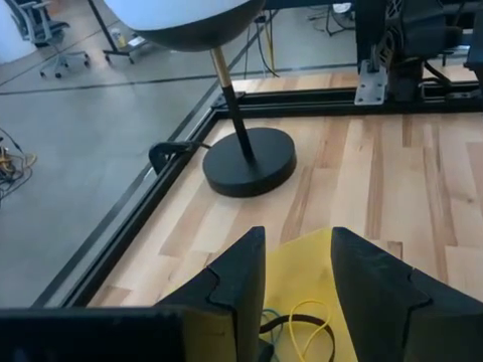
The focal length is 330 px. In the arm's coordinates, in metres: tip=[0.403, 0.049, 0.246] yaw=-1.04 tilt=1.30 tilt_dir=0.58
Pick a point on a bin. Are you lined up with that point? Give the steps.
Bin: pixel (317, 292)
Going straight down, the gripper lands: below the image
Offset right in the image ≈ 0.004 m
Offset up in the image ≈ 0.139 m
Image right, in the arm's axes = (cos(yaw), sin(yaw)) = (cos(-1.04), sin(-1.04)) = (0.506, -0.862)
Image up, in the arm's axes = (-sin(yaw), cos(yaw)) = (0.862, 0.506)
Move = offset right × image right + offset up × image up = 0.004 × (0.506, -0.862) + 0.139 × (0.862, 0.506) = (0.122, 0.067) m
Target = tip + move = (0.403, 0.049) + (0.122, 0.067) = (0.525, 0.116) m
Distance to move = √(0.122² + 0.067²) = 0.139 m
Lined up (within 0.02 m)? 0.139 ≥ 0.02, so no
